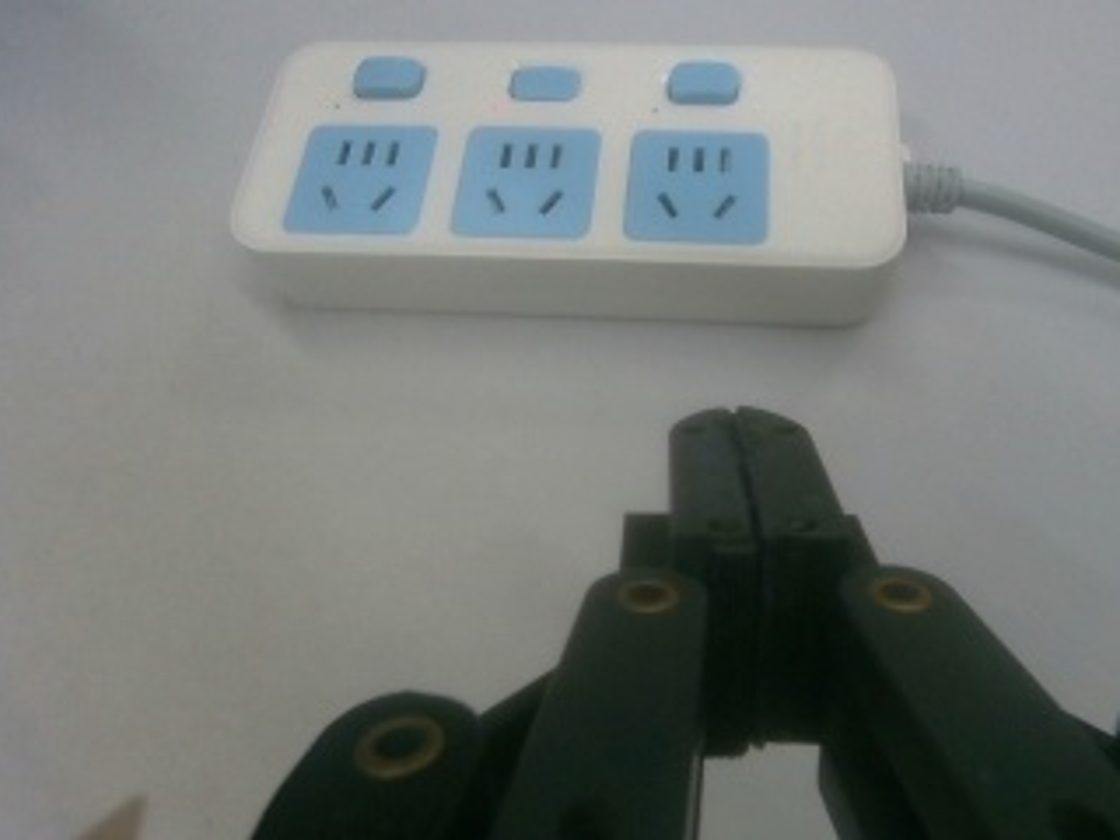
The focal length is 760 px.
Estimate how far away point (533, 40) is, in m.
0.248
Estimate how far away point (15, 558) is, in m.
0.186
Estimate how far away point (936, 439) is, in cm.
19.1
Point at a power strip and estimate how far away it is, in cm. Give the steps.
Position in the image: (523, 180)
Edge pixels: (247, 173), (902, 188)
Apparent size = sqrt((902 - 247)^2 + (188 - 173)^2) = 655 px
Physical size: about 16.4 cm
Distance from the camera = focal length * physical size / apparent size = 760 * 16.4 / 655 = 19.0 cm
